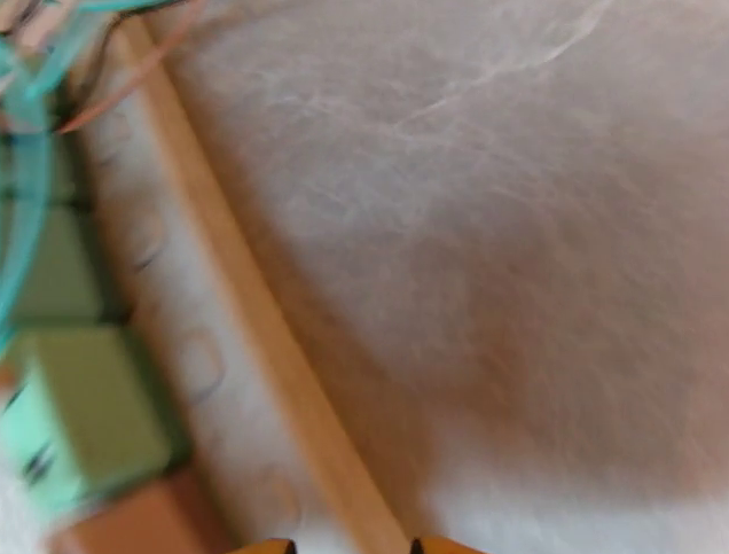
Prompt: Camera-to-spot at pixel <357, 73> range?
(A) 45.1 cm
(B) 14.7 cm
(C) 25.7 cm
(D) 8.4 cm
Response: (B) 14.7 cm

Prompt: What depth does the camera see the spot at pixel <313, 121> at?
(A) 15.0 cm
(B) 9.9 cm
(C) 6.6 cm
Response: (A) 15.0 cm

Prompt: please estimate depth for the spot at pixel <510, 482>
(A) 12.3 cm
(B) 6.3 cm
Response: (A) 12.3 cm

